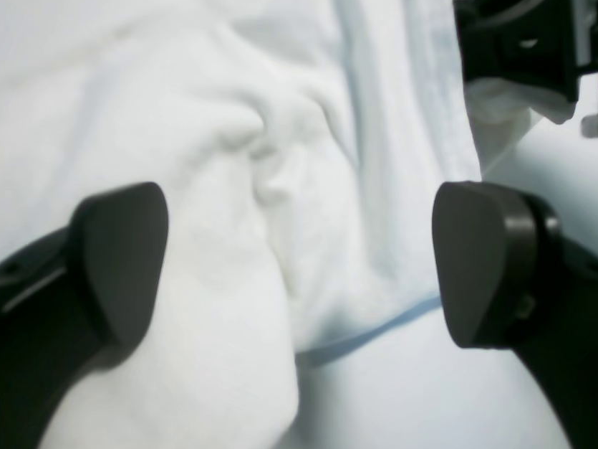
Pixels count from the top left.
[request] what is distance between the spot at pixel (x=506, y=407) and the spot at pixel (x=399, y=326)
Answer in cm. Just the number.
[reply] 7.1
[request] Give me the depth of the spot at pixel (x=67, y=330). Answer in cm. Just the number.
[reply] 7.5
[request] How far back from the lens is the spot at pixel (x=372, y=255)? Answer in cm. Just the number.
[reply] 17.0
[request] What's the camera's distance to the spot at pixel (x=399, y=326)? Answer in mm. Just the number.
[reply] 180
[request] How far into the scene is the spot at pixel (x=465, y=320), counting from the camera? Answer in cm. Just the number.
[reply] 8.2
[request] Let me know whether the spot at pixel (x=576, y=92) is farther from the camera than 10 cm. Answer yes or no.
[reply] yes
